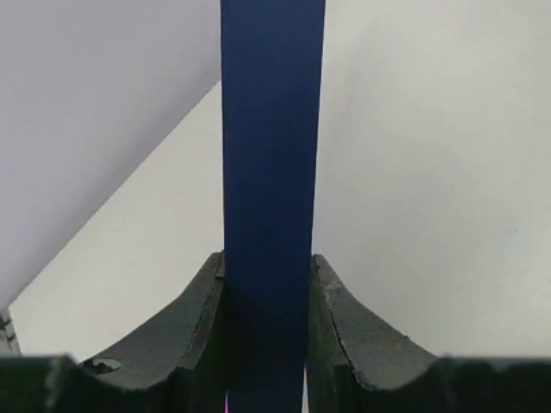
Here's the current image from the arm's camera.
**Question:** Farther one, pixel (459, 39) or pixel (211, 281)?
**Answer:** pixel (459, 39)

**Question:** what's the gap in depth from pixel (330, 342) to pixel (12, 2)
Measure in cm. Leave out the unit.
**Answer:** 42.3

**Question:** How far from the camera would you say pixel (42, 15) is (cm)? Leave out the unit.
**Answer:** 54.0

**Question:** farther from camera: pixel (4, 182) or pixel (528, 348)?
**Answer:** pixel (4, 182)

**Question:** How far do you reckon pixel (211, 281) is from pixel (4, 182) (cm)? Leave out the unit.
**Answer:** 63.0

